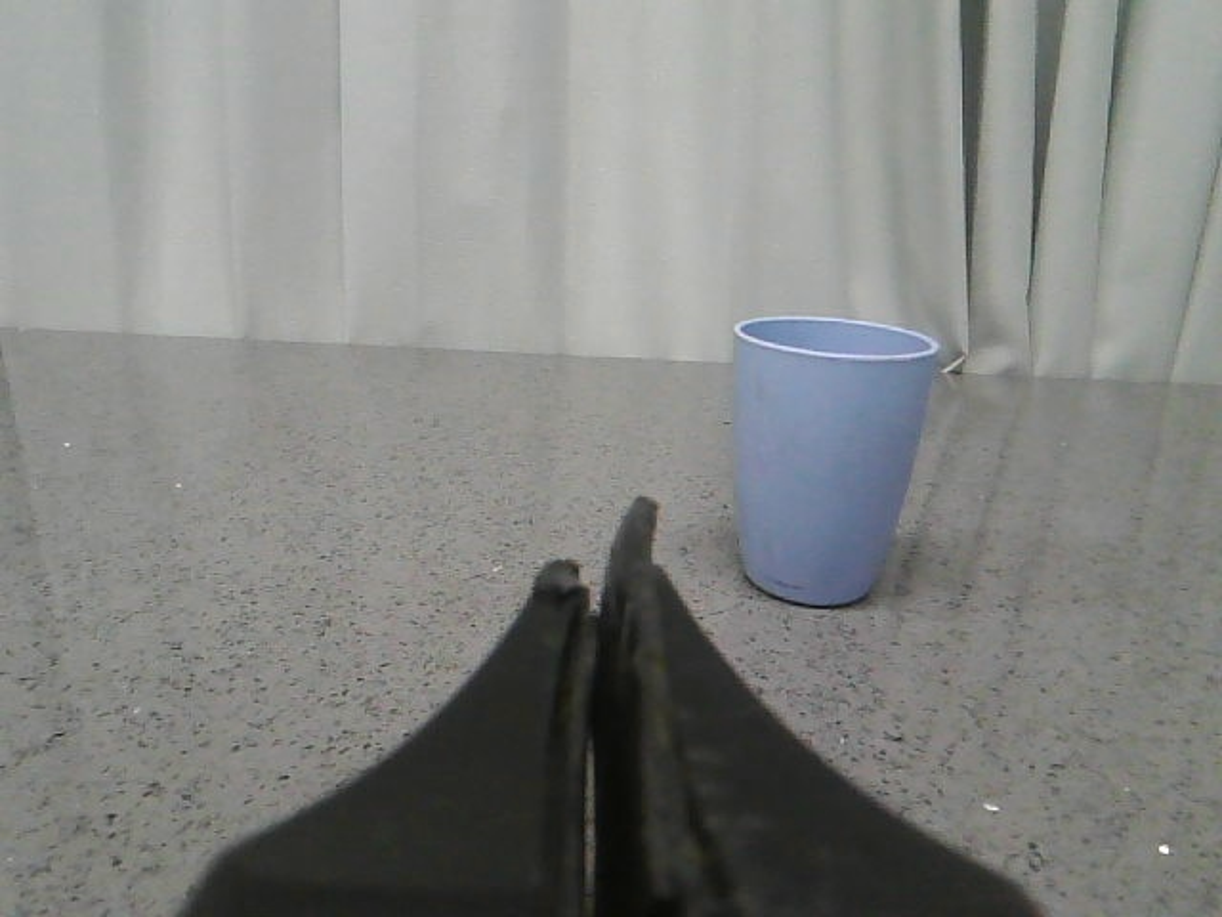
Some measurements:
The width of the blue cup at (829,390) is 7 centimeters.
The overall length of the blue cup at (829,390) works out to 12 centimeters.
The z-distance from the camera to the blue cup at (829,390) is 34 centimeters.
